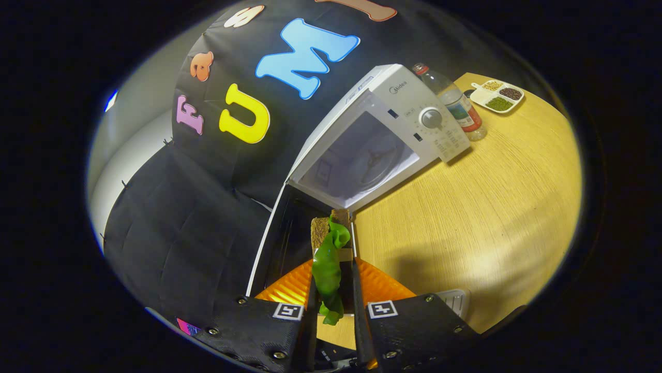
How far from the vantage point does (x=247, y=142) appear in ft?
2.371

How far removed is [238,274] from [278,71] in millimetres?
1139

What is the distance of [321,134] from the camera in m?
0.309

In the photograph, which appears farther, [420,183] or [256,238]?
[256,238]

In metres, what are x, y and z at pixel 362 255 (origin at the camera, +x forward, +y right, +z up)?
(0.392, 0.067, -0.178)

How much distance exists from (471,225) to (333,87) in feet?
1.979

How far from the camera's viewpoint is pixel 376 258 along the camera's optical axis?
1.153 feet

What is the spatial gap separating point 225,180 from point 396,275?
111.3 cm

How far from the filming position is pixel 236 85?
48.4 centimetres

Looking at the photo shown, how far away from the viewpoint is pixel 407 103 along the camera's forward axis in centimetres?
20.9

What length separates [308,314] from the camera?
6.5 centimetres

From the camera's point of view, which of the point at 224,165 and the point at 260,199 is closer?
the point at 224,165

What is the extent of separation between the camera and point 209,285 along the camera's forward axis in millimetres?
598

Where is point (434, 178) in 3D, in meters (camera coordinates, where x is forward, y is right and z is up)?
(0.314, 0.207, 0.034)

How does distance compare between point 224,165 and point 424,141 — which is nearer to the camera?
point 424,141

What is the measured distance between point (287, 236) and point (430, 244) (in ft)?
0.870

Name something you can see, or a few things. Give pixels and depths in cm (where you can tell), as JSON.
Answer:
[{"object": "sandwich", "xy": [330, 259], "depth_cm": 10.5}, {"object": "microwave", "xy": [398, 98], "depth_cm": 20.6}, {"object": "bench", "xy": [491, 207]}, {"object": "open door", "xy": [279, 243], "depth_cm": 27.7}]

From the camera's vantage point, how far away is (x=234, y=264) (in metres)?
0.761
